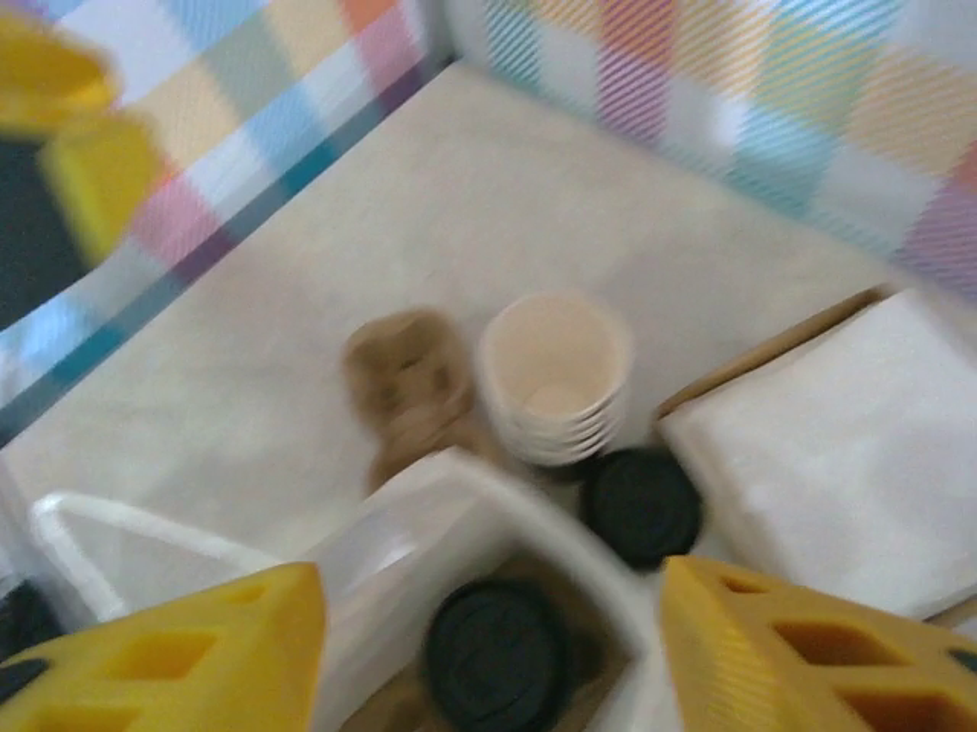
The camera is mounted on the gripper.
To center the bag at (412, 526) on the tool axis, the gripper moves 3 centimetres to the left and 12 centimetres down.
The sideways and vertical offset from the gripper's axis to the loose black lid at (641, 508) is 11 centimetres to the right and 20 centimetres down.
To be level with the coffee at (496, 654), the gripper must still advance 15 centimetres.
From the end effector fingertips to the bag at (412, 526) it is 19 centimetres.
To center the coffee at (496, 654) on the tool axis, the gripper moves 1 centimetre to the right and 21 centimetres down.
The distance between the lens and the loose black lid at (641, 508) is 42 centimetres.
